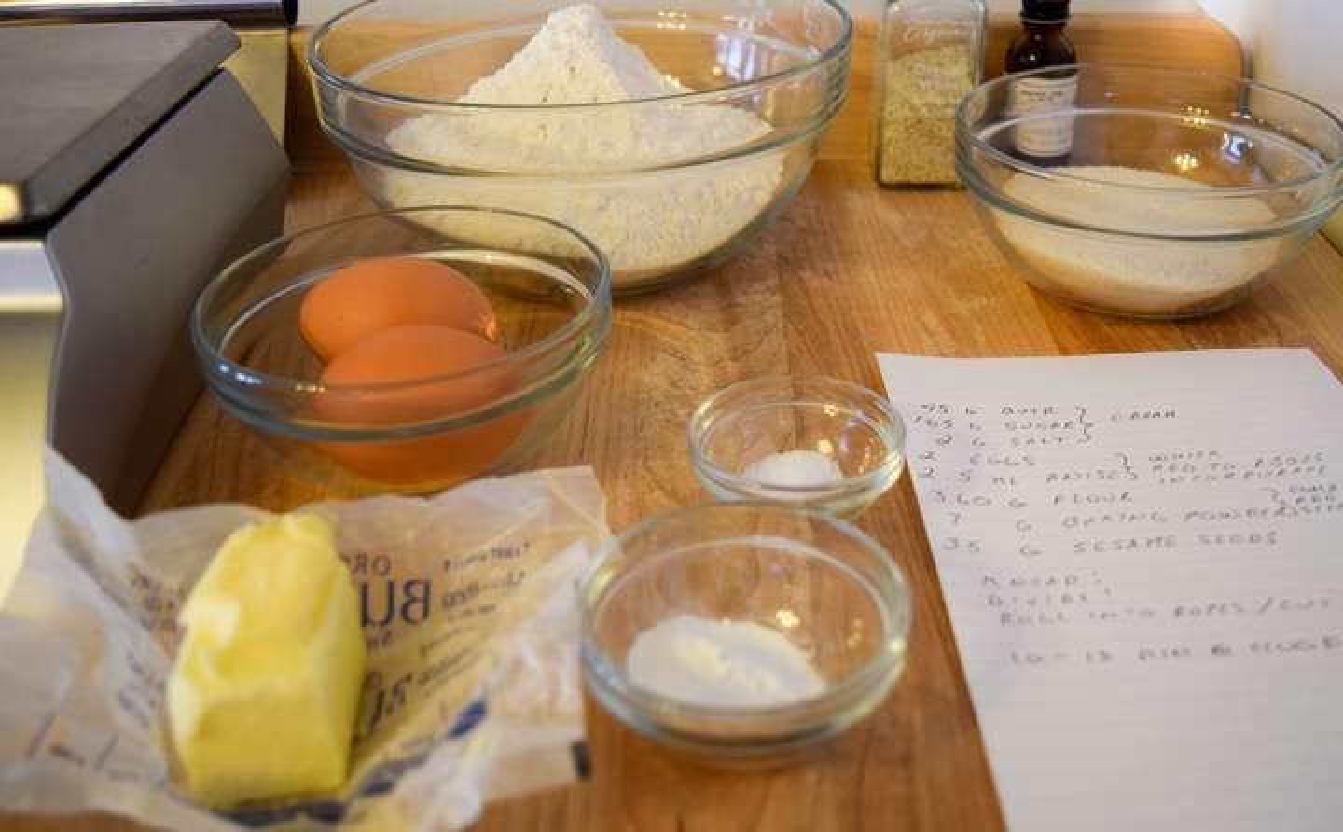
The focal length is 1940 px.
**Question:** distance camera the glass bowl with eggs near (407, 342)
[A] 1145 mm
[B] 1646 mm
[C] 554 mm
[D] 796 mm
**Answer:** C

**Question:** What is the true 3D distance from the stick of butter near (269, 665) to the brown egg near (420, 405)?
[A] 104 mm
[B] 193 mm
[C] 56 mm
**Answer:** A

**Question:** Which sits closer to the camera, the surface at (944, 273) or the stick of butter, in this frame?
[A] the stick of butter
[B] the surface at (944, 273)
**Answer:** A

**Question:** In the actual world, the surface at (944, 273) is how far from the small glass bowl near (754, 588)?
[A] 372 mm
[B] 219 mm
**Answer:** B

